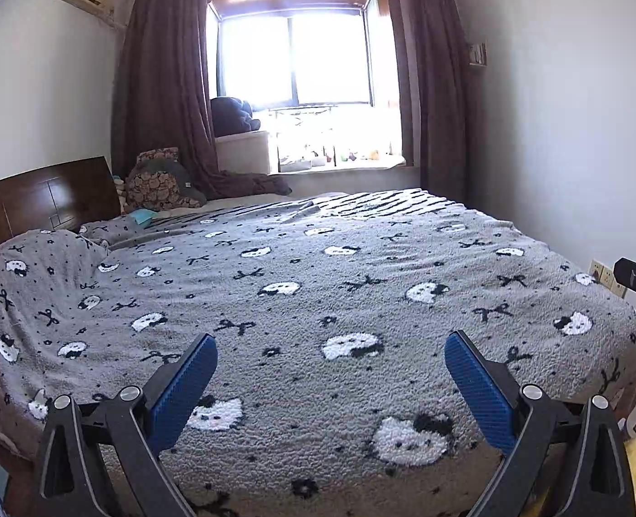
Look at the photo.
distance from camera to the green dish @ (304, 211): Not found.
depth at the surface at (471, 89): 5.0 feet.
